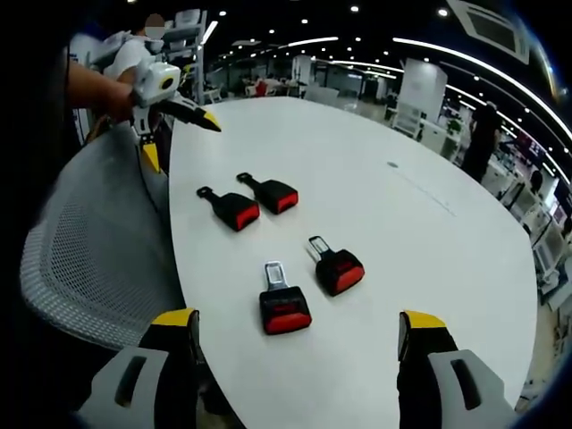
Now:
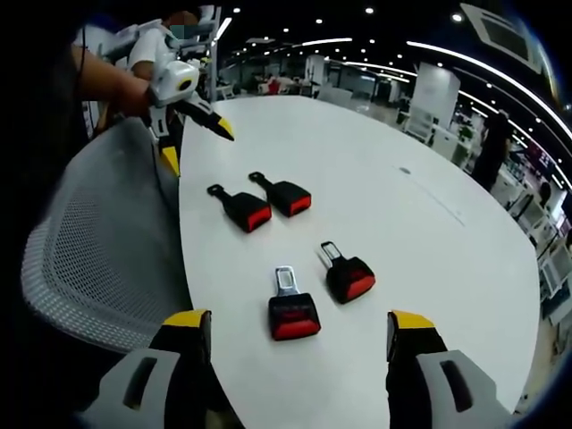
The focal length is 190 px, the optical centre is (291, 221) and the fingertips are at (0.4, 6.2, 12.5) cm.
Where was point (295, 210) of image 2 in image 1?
[282, 207]
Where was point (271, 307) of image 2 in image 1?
[262, 302]
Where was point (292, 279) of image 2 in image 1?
[282, 273]
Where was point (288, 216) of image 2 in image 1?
[275, 214]
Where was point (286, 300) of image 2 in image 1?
[276, 294]
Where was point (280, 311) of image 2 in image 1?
[271, 305]
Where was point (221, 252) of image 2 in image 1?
[211, 251]
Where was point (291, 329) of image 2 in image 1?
[283, 322]
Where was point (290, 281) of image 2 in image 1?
[279, 275]
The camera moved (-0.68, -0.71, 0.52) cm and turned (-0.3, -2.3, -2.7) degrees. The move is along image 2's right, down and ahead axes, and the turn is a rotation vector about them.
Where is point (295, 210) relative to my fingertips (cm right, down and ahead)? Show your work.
Match in image 1: (282, 207)
Lens distortion: small
Without the rotation = (282, 207) rotated by (0.3, 2.3, 2.7) degrees = (290, 206)
Shift in x = 290 - 295 = -5 px, too small to triangulate
Depth by eye ~ 31.0 cm
Right of the camera = (x - centre x) * depth / focal length = (295 - 291) * 31.0 / 190 = 0.7 cm
Down from the camera = (y - centre y) * depth / focal length = (210 - 221) * 31.0 / 190 = -1.8 cm
Offset = (right, down, depth) - fingertips = (0.7, -1.8, 31.0) - (0.4, 6.2, 12.5) = (0.3, -8.0, 18.5) cm
If I closed now, would that point be between the fingertips? no
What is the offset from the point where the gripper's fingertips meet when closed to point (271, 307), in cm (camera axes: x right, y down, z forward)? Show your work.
Match in image 1: (262, 302)
Lens distortion: small
Without the rotation = (262, 302) rotated by (0.3, 2.3, 2.7) degrees = (266, 299)
Shift in y = 299 - 307 = -8 px, too small to triangulate
Depth by eye ~ 18.4 cm
Right of the camera ~ -2.2 cm
Down from the camera ~ 9.1 cm
Offset = (right, down, depth) - fingertips = (-2.2, 9.1, 18.4) - (0.4, 6.2, 12.5) = (-2.6, 2.9, 5.9) cm
If I closed now, would that point be between the fingertips? no
